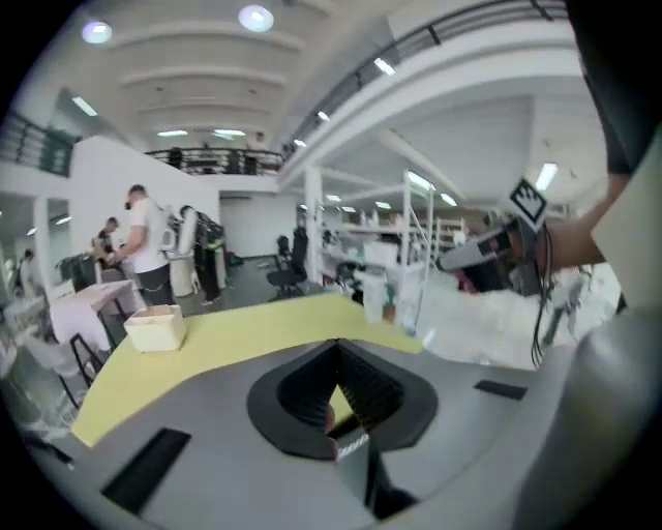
Which object lies further away from the lens, the spot at pixel (265, 324) or the spot at pixel (349, 176)?

The spot at pixel (349, 176)

From this vantage point, how far off is the spot at pixel (347, 251)?

2.42 metres

Estimate the distance from the camera to the spot at pixel (250, 260).

5.68 metres

Distance between the spot at pixel (458, 141) and the spot at pixel (347, 251) please

2.60 metres

what depth is the spot at pixel (458, 141) at

1.70 metres

How far apart are the spot at pixel (301, 318) and the spot at pixel (250, 260) in real space, point to point?

5.86 metres

Measure how far the spot at pixel (265, 324) and the spot at pixel (349, 176) are from each other.

4.23 metres

Could you estimate how much farther the spot at pixel (197, 187) is from the camera than the spot at pixel (301, 318)?

1.69 metres

